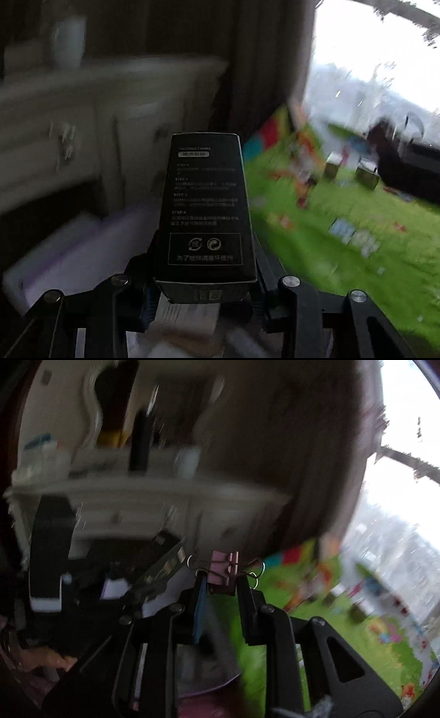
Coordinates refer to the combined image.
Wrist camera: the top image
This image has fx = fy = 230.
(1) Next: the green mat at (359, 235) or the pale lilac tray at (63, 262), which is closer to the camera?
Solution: the pale lilac tray
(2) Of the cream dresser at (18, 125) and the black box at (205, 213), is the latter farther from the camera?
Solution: no
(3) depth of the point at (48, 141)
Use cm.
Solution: 29.9 cm
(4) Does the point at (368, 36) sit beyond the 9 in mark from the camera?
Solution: yes
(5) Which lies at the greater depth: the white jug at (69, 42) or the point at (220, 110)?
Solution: the point at (220, 110)
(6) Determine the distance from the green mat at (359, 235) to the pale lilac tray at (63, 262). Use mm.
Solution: 459 mm
